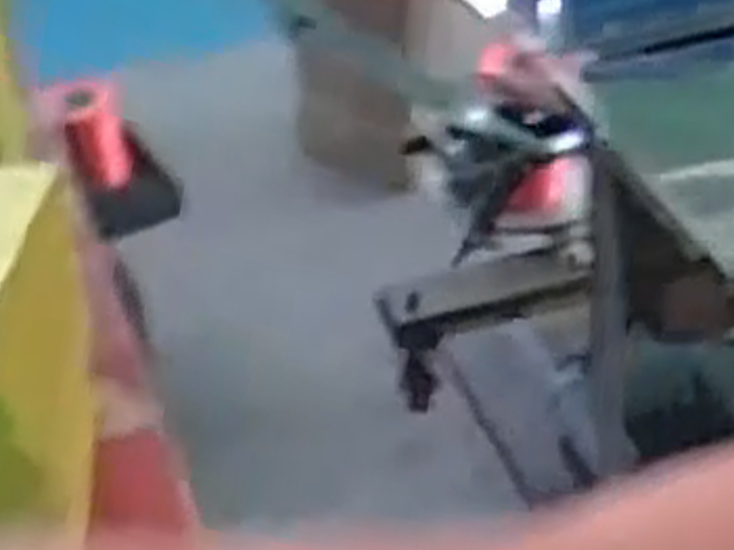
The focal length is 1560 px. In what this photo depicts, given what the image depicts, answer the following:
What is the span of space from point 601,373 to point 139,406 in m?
0.831

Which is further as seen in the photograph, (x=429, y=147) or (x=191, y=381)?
(x=191, y=381)

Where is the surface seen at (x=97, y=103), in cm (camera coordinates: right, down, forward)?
(-33.0, -21.0, 188.9)

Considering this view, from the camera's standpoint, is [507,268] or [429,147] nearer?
[429,147]

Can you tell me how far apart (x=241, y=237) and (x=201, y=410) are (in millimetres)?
290

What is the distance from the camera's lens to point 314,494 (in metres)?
1.925

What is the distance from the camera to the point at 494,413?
148.6 centimetres

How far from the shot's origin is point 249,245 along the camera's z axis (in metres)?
2.054

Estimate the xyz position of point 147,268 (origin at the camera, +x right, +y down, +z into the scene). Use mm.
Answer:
(-285, -8, 2006)

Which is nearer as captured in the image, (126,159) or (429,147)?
(429,147)

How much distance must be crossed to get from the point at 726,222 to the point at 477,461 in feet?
1.538

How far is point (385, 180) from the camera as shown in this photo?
217.4 cm

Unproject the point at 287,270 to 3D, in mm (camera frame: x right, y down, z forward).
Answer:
(-106, -6, 2075)

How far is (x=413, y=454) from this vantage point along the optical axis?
1.962 metres

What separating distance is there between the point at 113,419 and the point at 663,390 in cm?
84.0

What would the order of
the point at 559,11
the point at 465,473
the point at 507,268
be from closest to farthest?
1. the point at 559,11
2. the point at 507,268
3. the point at 465,473

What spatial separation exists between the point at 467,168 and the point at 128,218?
2.007 ft

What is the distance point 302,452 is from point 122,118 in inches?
18.66

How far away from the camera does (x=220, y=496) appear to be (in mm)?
1856

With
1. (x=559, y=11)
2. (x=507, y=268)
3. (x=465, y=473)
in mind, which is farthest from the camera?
(x=465, y=473)

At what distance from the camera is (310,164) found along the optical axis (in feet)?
6.902

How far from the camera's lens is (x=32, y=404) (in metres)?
0.985

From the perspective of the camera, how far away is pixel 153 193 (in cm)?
197.7
